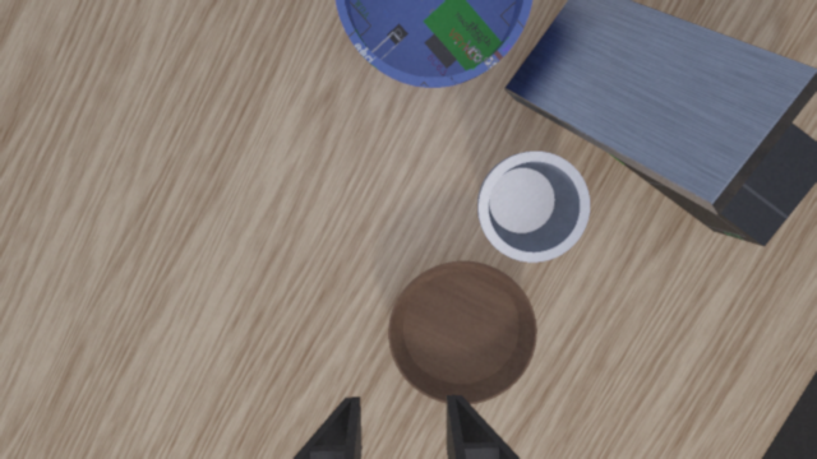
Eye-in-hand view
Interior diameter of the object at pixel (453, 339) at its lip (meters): 0.068 metres
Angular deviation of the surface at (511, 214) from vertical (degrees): 90°
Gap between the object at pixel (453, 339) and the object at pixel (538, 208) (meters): 0.012 metres
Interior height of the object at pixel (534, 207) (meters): 0.032 metres
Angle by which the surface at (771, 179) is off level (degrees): 0°
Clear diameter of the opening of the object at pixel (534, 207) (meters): 0.039 metres
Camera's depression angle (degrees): 82°
